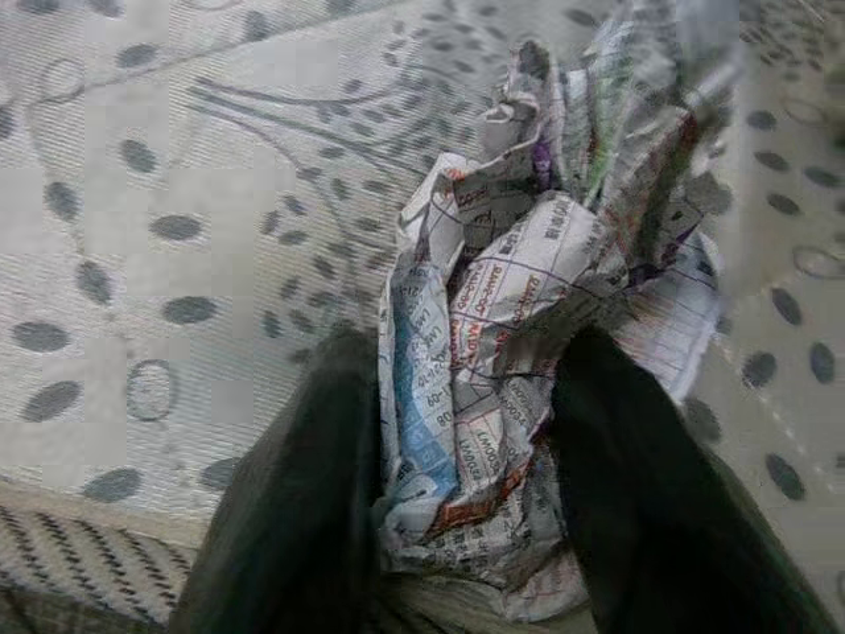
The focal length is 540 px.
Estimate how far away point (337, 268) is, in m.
0.093
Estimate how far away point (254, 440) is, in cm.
8.1
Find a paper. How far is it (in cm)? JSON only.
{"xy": [538, 243], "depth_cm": 8.3}
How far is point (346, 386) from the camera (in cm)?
8.0
